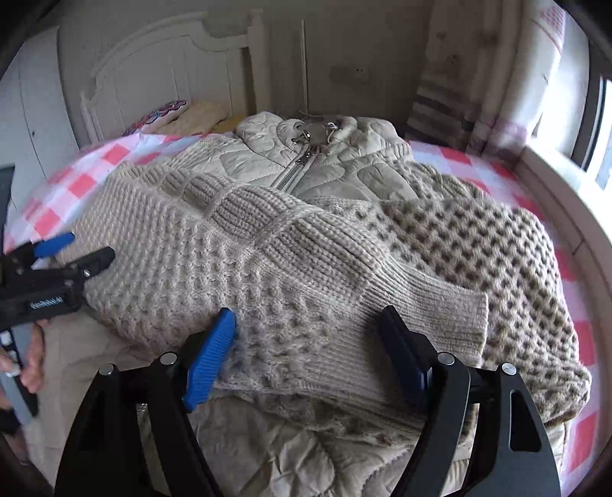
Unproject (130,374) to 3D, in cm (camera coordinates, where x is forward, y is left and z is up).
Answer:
(6.2, 6.8, -4.6)

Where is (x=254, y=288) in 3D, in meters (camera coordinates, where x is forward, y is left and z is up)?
(0.123, 0.029, -0.020)

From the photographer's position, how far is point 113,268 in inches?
5.48

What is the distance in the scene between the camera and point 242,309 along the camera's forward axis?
0.12 m

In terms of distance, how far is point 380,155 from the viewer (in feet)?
0.81

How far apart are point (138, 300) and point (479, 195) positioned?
1.016ft

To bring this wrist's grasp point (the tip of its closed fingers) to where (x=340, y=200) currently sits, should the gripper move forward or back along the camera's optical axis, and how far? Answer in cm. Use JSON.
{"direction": "forward", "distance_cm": 4.9}

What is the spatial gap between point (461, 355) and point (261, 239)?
13.1 cm

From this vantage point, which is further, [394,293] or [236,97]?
[236,97]

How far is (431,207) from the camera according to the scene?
0.493 ft

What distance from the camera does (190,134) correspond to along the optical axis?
744mm

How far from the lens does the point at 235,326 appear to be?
109 mm

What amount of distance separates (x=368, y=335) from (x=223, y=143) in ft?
0.96

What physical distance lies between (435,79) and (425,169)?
1.896 ft

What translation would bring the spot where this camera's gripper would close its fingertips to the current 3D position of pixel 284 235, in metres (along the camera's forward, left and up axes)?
(0.008, 0.015, 0.046)

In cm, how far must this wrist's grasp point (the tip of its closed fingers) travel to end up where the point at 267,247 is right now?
4.7

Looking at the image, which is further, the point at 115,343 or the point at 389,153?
the point at 389,153

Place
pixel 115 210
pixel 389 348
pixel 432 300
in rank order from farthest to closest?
pixel 115 210 > pixel 432 300 > pixel 389 348

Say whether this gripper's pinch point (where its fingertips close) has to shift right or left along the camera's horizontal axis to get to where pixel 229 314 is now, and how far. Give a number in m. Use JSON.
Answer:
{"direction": "left", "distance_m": 0.039}

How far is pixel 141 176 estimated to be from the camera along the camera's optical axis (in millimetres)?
221

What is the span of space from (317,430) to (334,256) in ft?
0.29

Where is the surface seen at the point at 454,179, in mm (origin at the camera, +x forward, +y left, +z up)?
(212, -159, 78)

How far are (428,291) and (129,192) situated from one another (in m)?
0.28

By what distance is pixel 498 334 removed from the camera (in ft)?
0.33

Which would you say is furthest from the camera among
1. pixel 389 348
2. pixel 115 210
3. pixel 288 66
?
pixel 288 66

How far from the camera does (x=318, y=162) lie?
0.833 feet

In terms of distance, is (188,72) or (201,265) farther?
(188,72)
